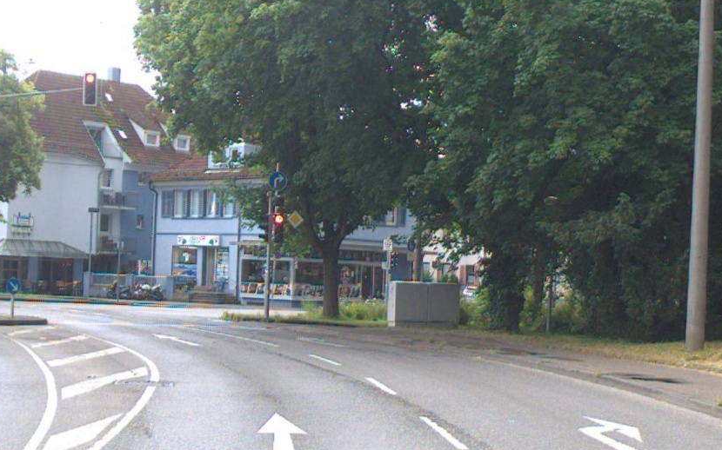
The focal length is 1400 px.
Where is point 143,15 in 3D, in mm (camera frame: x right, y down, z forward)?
(-6383, -5848, 41475)

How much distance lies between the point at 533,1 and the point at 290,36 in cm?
725

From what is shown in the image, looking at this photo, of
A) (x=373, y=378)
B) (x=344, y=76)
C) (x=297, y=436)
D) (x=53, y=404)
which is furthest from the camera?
(x=344, y=76)

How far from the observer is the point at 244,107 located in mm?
35020

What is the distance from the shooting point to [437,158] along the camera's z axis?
35423 millimetres

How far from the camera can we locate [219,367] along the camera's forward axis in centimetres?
2315

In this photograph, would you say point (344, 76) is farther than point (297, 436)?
Yes

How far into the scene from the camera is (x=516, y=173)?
93.6 ft

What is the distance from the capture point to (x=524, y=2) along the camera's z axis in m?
27.5

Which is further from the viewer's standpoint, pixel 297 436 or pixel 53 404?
pixel 53 404

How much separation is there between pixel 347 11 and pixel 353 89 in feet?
6.08

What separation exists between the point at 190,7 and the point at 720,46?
42.4ft

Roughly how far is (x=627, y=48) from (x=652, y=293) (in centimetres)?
495

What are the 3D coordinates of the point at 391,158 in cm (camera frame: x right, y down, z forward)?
(79, -164, 3663)

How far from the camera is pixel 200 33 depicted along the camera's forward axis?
35.8 meters

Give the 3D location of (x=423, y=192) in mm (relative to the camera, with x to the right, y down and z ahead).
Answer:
(1345, -674, 30532)

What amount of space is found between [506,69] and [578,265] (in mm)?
4364

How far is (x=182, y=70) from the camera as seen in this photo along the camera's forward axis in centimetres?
3593

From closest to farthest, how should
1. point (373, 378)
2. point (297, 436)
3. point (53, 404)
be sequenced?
point (297, 436)
point (53, 404)
point (373, 378)

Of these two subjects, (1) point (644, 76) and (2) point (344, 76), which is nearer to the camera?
(1) point (644, 76)

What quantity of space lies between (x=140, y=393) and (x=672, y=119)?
1419 centimetres

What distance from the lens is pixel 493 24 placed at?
32.5 metres

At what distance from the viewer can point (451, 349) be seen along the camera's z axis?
29.1 meters
